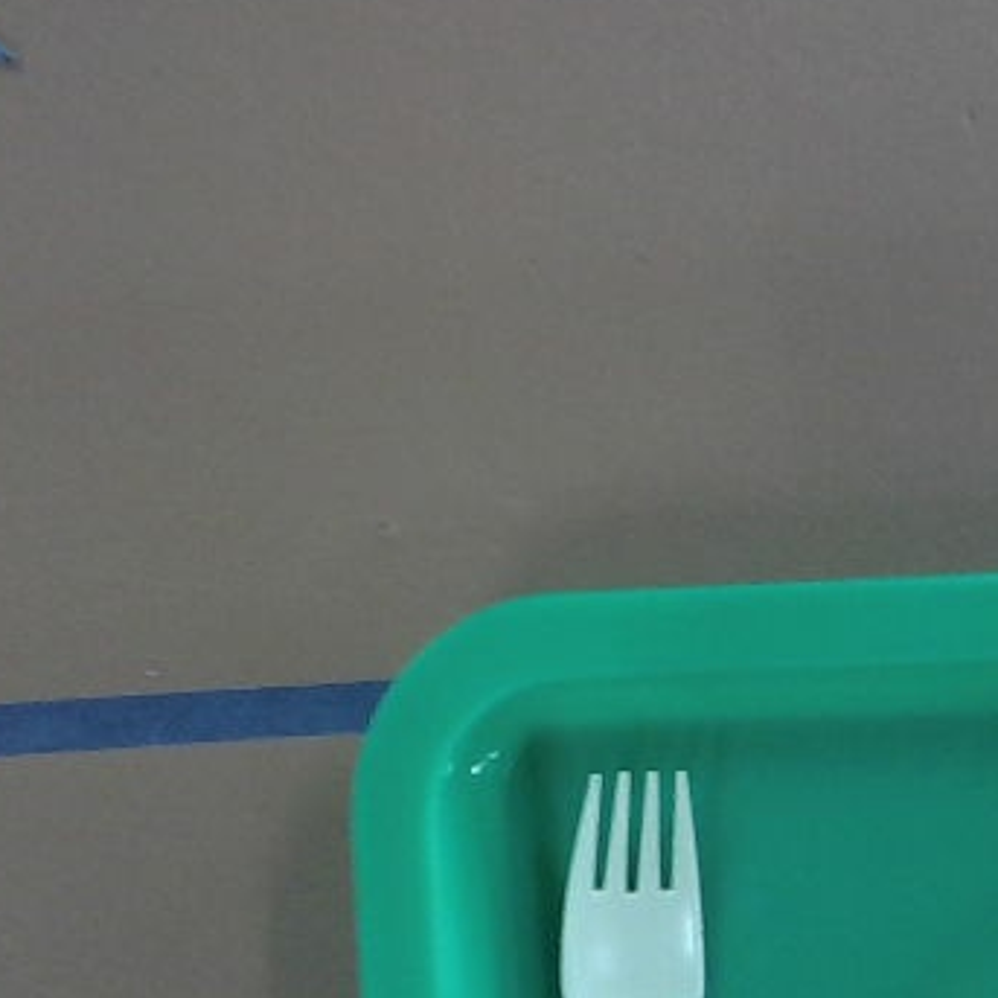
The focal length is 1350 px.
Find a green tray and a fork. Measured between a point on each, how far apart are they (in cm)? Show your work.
Green tray: pixel (984, 792), depth ≈ 24.9 cm
Fork: pixel (629, 923), depth ≈ 24.4 cm
Difference across the image ≈ 7.0 cm
Depth difference = 24.9 − 24.4 = 0.5 cm
Total distance = √(difference across the image² + depth difference²) = √(7.0² + 0.5²) = 7.0 cm
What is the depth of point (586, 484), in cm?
25.8
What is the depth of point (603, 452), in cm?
25.8
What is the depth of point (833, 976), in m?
0.247
